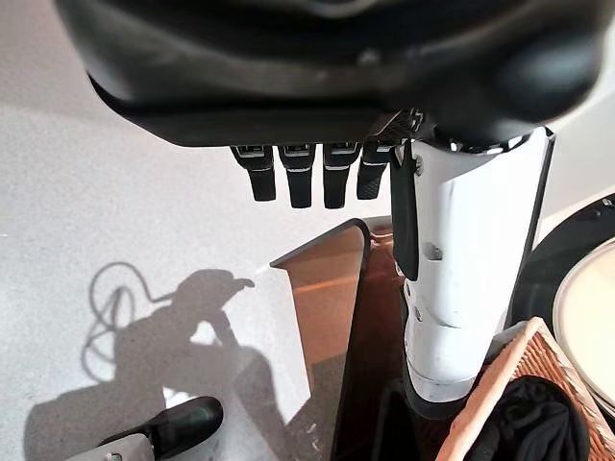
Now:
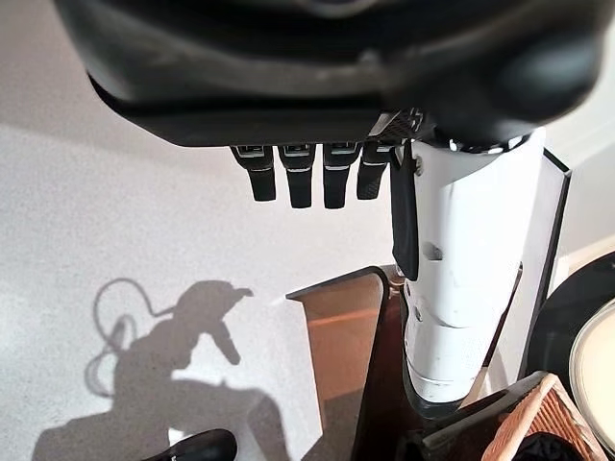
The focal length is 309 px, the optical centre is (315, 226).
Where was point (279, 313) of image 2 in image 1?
[263, 281]
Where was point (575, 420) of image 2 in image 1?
[560, 362]
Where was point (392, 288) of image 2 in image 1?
[373, 240]
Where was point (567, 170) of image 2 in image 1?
[551, 134]
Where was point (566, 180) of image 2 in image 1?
[550, 144]
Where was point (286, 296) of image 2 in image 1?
[270, 264]
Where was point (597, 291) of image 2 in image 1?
[580, 241]
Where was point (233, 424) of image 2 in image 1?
[219, 390]
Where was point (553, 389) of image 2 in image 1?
[538, 332]
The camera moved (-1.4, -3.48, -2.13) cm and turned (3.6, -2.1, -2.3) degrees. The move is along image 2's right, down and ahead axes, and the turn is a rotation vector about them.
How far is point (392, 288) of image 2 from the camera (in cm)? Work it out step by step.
In image 1: (373, 240)
Lens distortion: small
Corrected for the turn = (373, 240) rotated by (-3.6, 2.1, 2.3) degrees = (384, 262)
Shift in y = 262 - 288 = -26 px
Pixels from centre = 262 - 226 = 36 px
Depth = (focal length * move down - pixels from centre * move ahead) / shift = (309 * (-3.48) - 36 * (-2.13)) / (-26) = (-1075.32 - (-76.68)) / (-26) = -998.64 / (-26) = 38.4 cm
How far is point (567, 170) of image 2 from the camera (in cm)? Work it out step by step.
In image 1: (551, 134)
Lens distortion: small
Corrected for the turn = (551, 134) rotated by (-3.6, 2.1, 2.3) degrees = (569, 162)
Shift in y = 162 - 170 = -8 px, too small to triangulate
Estimated depth ≈ 139.5 cm
